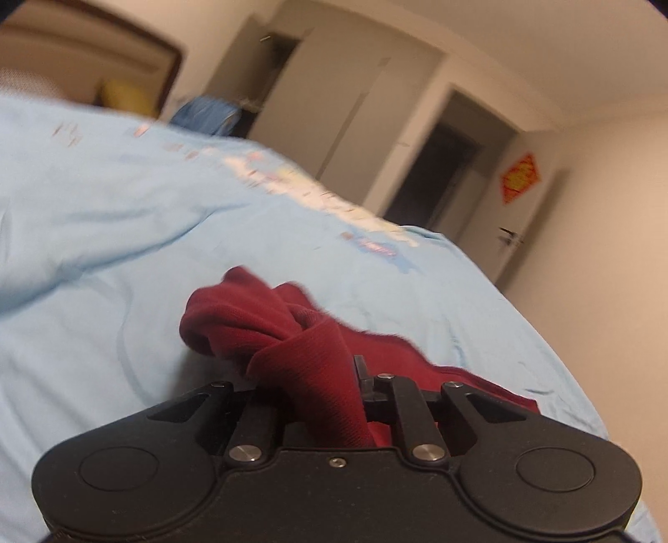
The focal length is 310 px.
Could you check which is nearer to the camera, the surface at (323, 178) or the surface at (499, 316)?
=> The surface at (499, 316) is the nearer one.
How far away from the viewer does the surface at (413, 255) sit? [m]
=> I'd say 1.06 meters.
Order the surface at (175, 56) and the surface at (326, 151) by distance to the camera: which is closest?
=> The surface at (175, 56), it seems.
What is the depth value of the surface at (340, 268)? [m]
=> 0.58 meters from the camera.
